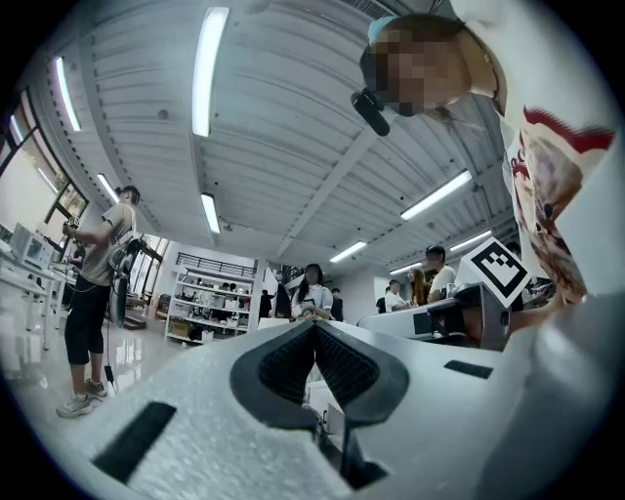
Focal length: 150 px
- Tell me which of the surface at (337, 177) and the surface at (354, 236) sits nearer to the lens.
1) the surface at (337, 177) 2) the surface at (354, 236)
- 1
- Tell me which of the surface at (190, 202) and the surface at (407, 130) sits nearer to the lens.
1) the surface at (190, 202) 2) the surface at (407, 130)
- 2
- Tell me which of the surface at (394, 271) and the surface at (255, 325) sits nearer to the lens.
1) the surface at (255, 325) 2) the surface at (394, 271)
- 1
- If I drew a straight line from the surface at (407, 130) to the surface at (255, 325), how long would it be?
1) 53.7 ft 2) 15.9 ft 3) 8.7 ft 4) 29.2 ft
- 2
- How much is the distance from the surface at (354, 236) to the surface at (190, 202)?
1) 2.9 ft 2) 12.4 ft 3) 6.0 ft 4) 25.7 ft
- 2
